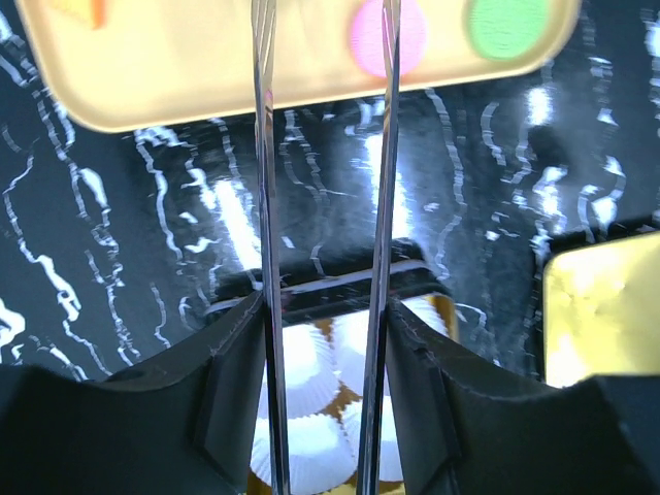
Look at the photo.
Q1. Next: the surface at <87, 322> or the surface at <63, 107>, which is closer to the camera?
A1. The surface at <63, 107>

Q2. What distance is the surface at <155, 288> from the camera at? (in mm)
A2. 291mm

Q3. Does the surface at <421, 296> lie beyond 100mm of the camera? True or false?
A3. True

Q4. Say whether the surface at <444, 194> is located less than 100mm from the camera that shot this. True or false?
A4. False

